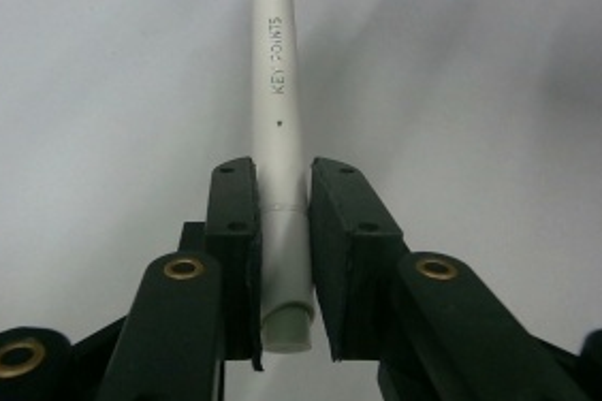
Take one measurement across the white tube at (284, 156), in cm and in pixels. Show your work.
Physical span: about 1.0 cm
Endpoints: (255, 158), (302, 156)
Span in pixels = sqrt((302 - 255)^2 + (158 - 156)^2) = 47 px
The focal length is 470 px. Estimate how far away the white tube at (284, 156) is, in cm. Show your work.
Distance = focal length * physical span / span in pixels = 470 * 1.0 / 47 = 10.0 cm
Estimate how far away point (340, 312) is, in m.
0.082
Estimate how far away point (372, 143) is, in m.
0.172
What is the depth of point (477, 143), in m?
0.171
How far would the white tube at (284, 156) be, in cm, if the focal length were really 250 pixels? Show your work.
Distance = focal length * physical span / span in pixels = 250 * 1.0 / 47 = 5.3 cm
